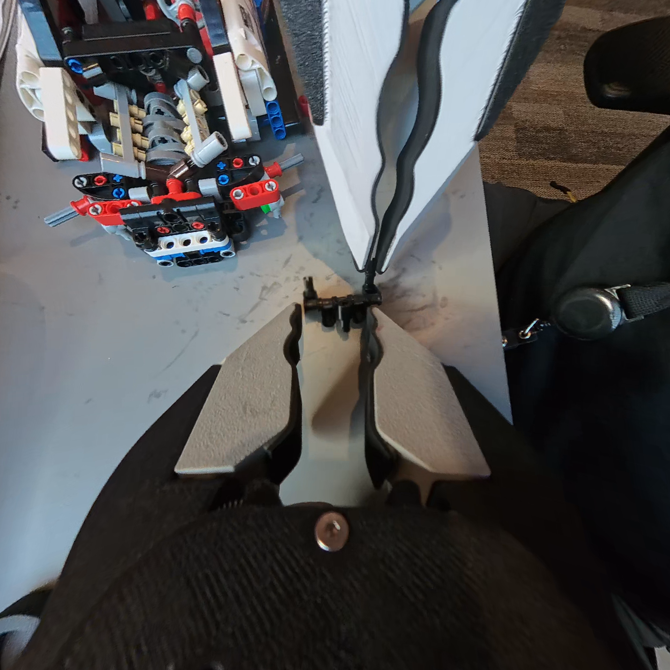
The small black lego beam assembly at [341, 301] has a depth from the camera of 14.6 cm.
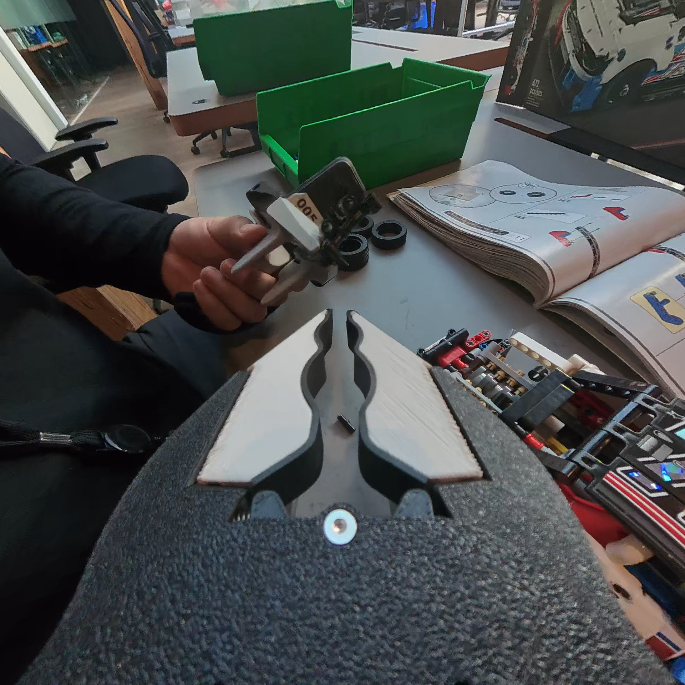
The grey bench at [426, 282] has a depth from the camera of 30.6 cm.
